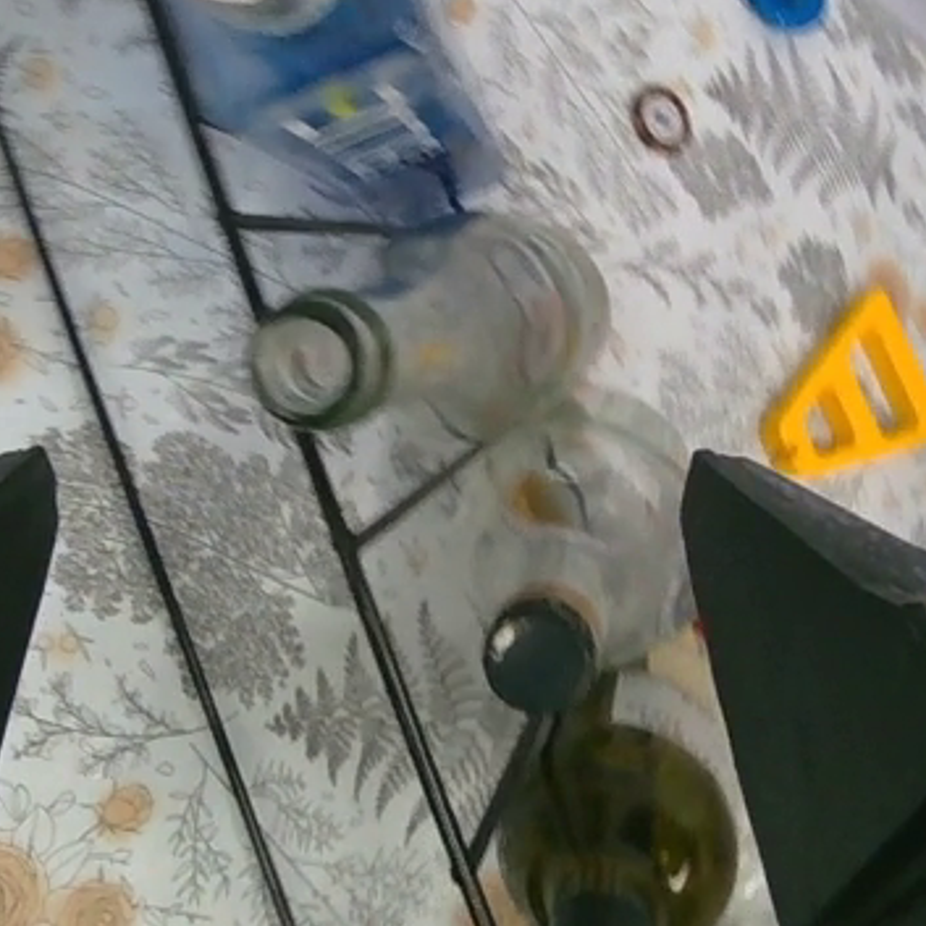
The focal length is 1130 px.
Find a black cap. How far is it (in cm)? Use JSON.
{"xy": [544, 664], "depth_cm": 28.1}
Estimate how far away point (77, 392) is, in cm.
45.6
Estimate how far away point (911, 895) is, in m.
0.087
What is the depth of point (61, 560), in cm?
44.1
